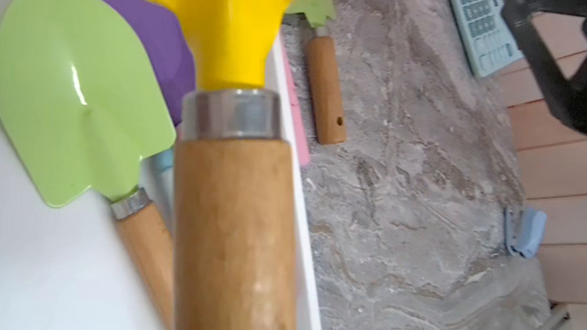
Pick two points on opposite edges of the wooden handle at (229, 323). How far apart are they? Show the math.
True size: about 1.9 cm
Opposite edges: (176, 323), (295, 323)
Size in the image = 295 - 176 = 119 px
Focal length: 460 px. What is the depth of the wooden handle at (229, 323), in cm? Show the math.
Distance = focal length * true size / size in the image = 460 * 1.9 / 119 = 7.3 cm
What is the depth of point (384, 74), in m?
0.450
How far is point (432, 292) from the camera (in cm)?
42.9
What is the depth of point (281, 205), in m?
0.076
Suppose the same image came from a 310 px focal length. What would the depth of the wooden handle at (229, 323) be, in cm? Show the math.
Distance = focal length * true size / size in the image = 310 * 1.9 / 119 = 4.9 cm
